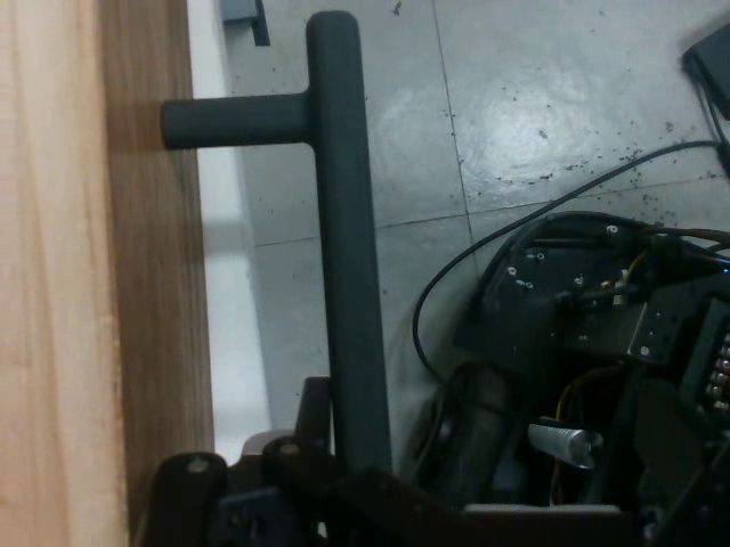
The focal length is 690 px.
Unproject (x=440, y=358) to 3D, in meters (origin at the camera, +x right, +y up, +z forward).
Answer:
(0.090, -0.103, 0.826)

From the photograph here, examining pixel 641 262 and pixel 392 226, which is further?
pixel 392 226

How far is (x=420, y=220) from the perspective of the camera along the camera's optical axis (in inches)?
32.98

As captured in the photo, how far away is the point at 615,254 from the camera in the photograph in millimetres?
692

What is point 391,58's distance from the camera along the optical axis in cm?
85.2

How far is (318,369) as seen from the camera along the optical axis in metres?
0.815

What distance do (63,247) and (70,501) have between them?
3.7cm

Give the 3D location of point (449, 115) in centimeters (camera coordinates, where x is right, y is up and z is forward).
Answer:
(10.4, 19.4, 85.0)

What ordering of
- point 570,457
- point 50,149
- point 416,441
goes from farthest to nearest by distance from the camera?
point 416,441, point 570,457, point 50,149

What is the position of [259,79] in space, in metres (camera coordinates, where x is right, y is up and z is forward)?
(-0.129, 0.235, 0.838)

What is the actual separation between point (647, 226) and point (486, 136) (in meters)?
0.242

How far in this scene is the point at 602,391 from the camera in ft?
2.096

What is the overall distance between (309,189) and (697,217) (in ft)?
1.562

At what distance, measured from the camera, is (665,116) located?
86.5cm

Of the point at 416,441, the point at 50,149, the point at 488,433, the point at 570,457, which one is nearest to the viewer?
the point at 50,149

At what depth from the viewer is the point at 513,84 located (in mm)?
858

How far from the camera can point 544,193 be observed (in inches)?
33.38

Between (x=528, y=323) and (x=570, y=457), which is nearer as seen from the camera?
(x=570, y=457)

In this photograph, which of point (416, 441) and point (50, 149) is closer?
point (50, 149)

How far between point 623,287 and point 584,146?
27.8cm

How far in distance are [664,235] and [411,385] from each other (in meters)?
0.327

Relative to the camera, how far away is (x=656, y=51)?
2.858ft

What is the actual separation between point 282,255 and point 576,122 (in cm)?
39.8
